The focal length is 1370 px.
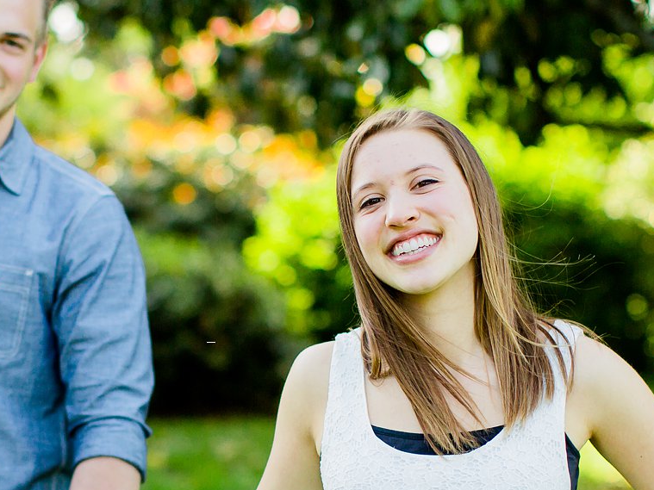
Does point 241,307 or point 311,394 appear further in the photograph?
point 241,307

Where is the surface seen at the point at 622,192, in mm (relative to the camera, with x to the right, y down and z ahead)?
(3345, -581, 16048)

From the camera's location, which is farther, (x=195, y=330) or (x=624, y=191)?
(x=624, y=191)

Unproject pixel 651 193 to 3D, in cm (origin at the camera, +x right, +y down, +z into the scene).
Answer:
(359, -56, 1571)

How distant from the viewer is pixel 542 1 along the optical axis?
5.80 meters

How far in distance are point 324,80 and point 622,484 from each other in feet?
14.7

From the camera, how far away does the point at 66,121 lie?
18170 millimetres

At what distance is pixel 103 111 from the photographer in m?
19.7

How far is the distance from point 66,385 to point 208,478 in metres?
5.81

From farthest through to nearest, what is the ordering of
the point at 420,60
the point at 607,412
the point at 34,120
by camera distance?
the point at 34,120 → the point at 420,60 → the point at 607,412

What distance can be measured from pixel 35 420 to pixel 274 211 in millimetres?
10216

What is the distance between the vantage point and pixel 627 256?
46.4 ft

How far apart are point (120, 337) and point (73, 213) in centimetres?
25

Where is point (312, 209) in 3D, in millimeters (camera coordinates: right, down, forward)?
(-138, -309, 12313)

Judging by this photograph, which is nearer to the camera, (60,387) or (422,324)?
(422,324)

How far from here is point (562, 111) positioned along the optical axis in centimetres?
729

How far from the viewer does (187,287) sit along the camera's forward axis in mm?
10404

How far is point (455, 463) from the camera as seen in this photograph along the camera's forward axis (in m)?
2.01

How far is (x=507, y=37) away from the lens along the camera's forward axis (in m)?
5.96

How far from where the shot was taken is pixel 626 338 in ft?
45.5

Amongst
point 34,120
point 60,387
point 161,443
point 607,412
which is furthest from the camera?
point 34,120

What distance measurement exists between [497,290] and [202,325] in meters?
8.51

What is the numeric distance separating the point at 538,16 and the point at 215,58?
5.25 ft
